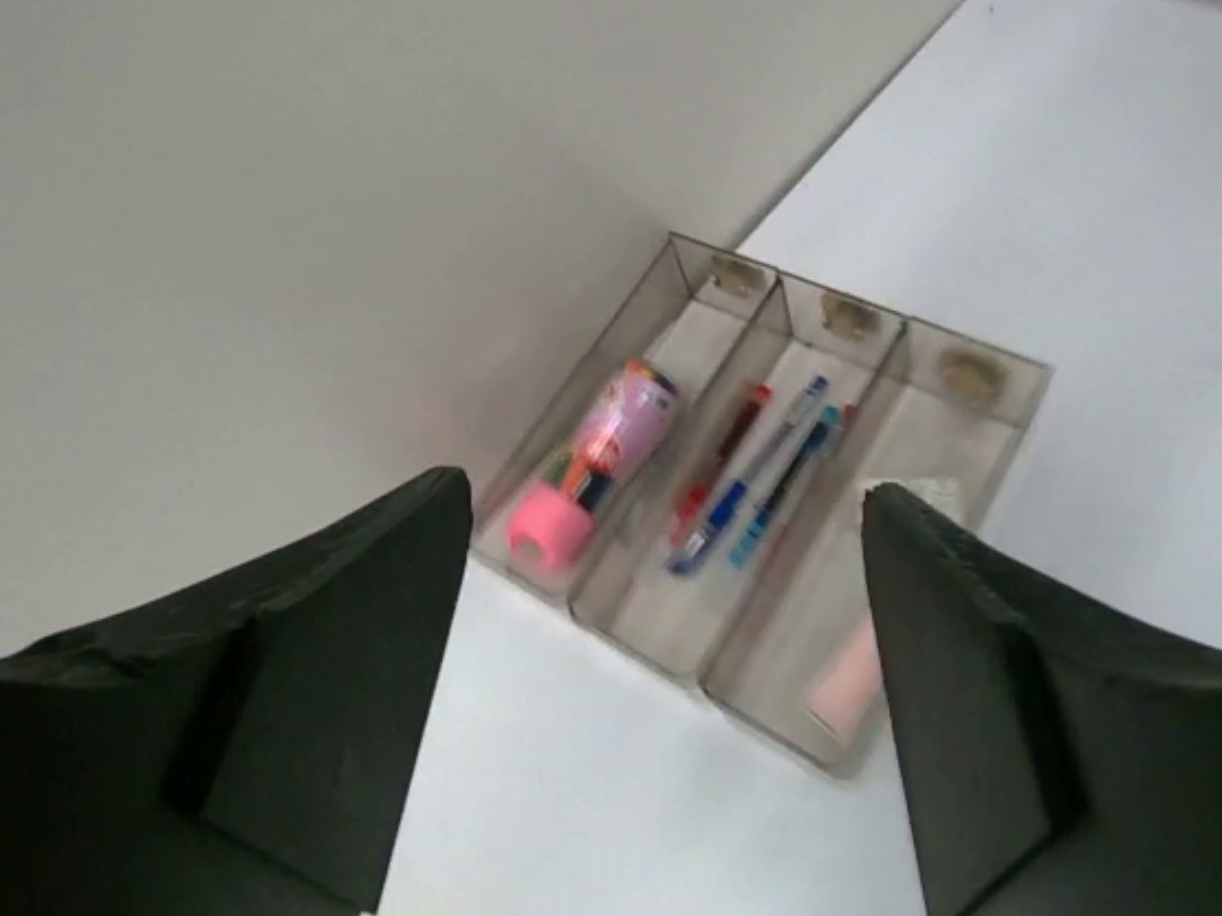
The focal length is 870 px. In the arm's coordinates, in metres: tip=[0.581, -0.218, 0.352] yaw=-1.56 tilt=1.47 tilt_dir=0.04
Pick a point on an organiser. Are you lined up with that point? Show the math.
Organiser: pixel (762, 630)
Going straight down, the gripper lands at: (828, 800)
Offset right in the picture ≈ -0.029 m
Offset up in the picture ≈ 0.084 m
Picture right, in the arm's axes = (cos(yaw), sin(yaw)) = (cos(-1.56), sin(-1.56)) = (0.011, -1.000)
Picture up, in the arm's axes = (-sin(yaw), cos(yaw)) = (1.000, 0.011)
Move = offset right · picture right + offset up · picture up = -0.029 · (0.011, -1.000) + 0.084 · (1.000, 0.011) = (0.084, 0.030) m
Goal = tip + move = (0.581, -0.218) + (0.084, 0.030) = (0.665, -0.188) m
Length of the move = √(0.084² + 0.030²) = 0.089 m
Lined up (within 0.02 m)? 0.089 ≥ 0.02, so no
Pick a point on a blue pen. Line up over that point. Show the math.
Blue pen: pixel (683, 564)
Going straight down, the gripper lands at: (828, 800)
Offset right in the picture ≈ -0.072 m
Offset up in the picture ≈ 0.122 m
Picture right, in the arm's axes = (cos(yaw), sin(yaw)) = (cos(-1.56), sin(-1.56)) = (0.011, -1.000)
Picture up, in the arm's axes = (-sin(yaw), cos(yaw)) = (1.000, 0.011)
Move = offset right · picture right + offset up · picture up = -0.072 · (0.011, -1.000) + 0.122 · (1.000, 0.011) = (0.121, 0.073) m
Goal = tip + move = (0.581, -0.218) + (0.121, 0.073) = (0.702, -0.145) m
Length of the move = √(0.121² + 0.073²) = 0.141 m
Lined up to begin with (within 0.02 m)? 0.141 ≥ 0.02, so no
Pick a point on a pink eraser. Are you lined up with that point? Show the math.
Pink eraser: pixel (551, 527)
Going straight down, the gripper lands at: (828, 800)
Offset right in the picture ≈ -0.140 m
Offset up in the picture ≈ 0.136 m
Picture right, in the arm's axes = (cos(yaw), sin(yaw)) = (cos(-1.56), sin(-1.56)) = (0.011, -1.000)
Picture up, in the arm's axes = (-sin(yaw), cos(yaw)) = (1.000, 0.011)
Move = offset right · picture right + offset up · picture up = -0.140 · (0.011, -1.000) + 0.136 · (1.000, 0.011) = (0.134, 0.141) m
Goal = tip + move = (0.581, -0.218) + (0.134, 0.141) = (0.715, -0.077) m
Length of the move = √(0.134² + 0.141²) = 0.195 m
Lined up (within 0.02 m)? 0.195 ≥ 0.02, so no
